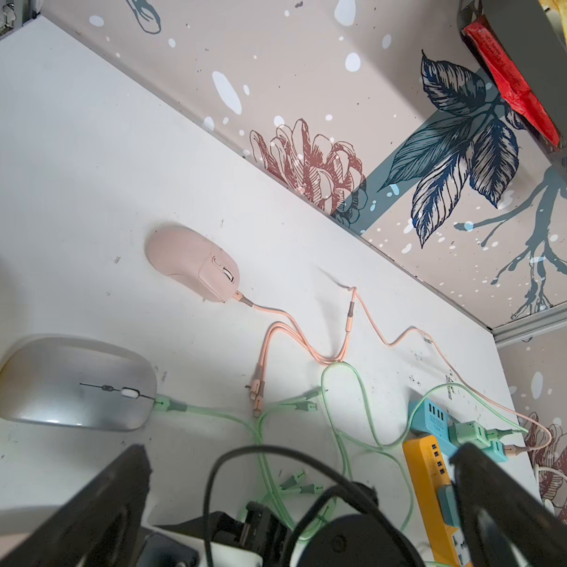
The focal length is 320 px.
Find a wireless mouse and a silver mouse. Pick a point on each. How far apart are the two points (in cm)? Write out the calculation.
Wireless mouse: pixel (183, 254), depth ≈ 34.9 cm
Silver mouse: pixel (79, 382), depth ≈ 25.4 cm
Difference in the image plane ≈ 11.3 cm
Depth difference = 34.9 - 25.4 = 9.5 cm
Straight-line distance = sqrt(difference in the image plane^2 + depth difference^2) = sqrt(11.3^2 + 9.5^2) = 14.8 cm
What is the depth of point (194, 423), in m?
0.31
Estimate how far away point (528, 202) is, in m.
0.63
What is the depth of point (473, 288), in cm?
82.7
